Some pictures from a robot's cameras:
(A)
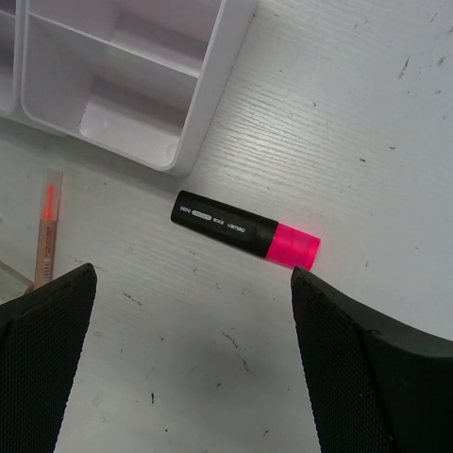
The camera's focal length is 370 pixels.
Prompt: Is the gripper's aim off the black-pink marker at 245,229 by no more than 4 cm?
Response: No

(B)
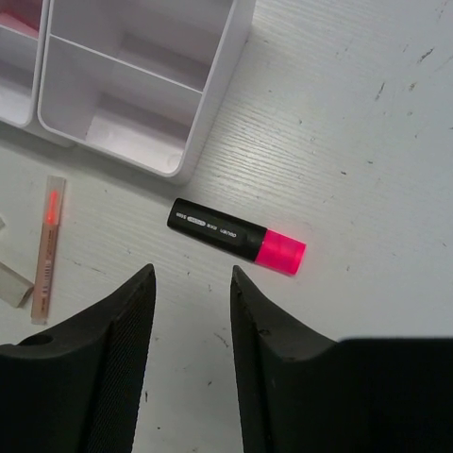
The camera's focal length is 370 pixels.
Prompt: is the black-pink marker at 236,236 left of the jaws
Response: No

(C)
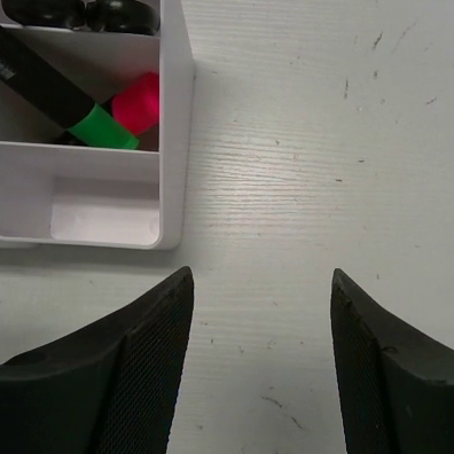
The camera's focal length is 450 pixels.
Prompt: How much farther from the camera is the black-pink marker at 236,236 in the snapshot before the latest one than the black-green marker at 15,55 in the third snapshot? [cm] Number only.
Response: 7.4

